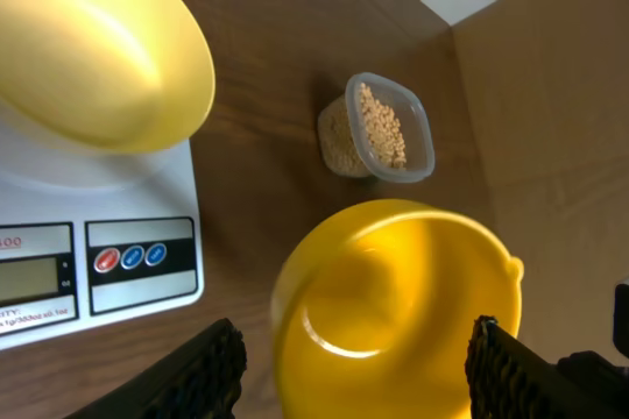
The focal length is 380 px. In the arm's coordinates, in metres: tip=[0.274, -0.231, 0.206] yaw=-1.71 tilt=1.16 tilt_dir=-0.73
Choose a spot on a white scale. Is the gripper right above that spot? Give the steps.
White scale: at (89, 274)
Where the gripper would land: (66, 356)
Gap right in the picture ≈ -0.006 m (as if seen from straight overhead; perspective puts the point's pixel right of the landing spot)
Gap up in the picture ≈ 0.045 m
Picture right, in the arm's axes = (cos(yaw), sin(yaw)) = (cos(-1.71), sin(-1.71)) = (-0.139, -0.990)
Picture up, in the arm's axes = (-sin(yaw), cos(yaw)) = (0.990, -0.139)
Move = gap right · picture right + gap up · picture up = -0.006 · (-0.139, -0.990) + 0.045 · (0.990, -0.139) = (0.045, 0.000) m
Goal = tip + move = (0.274, -0.231) + (0.045, 0.000) = (0.319, -0.231) m
Length of the move = √(0.045² + 0.000²) = 0.045 m
Lined up (within 0.02 m)? 0.045 ≥ 0.02, so no
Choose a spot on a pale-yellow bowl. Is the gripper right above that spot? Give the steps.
Pale-yellow bowl: at (89, 64)
Where the gripper would land: (66, 356)
Gap right in the picture ≈ -0.045 m (as if seen from straight overhead; perspective puts the point's pixel right of the landing spot)
Gap up in the picture ≈ 0.158 m
Picture right, in the arm's axes = (cos(yaw), sin(yaw)) = (cos(-1.71), sin(-1.71)) = (-0.139, -0.990)
Picture up, in the arm's axes = (-sin(yaw), cos(yaw)) = (0.990, -0.139)
Move = gap right · picture right + gap up · picture up = -0.045 · (-0.139, -0.990) + 0.158 · (0.990, -0.139) = (0.163, 0.023) m
Goal = tip + move = (0.274, -0.231) + (0.163, 0.023) = (0.437, -0.208) m
Length of the move = √(0.163² + 0.023²) = 0.165 m
Lined up (within 0.02 m)? 0.165 ≥ 0.02, so no
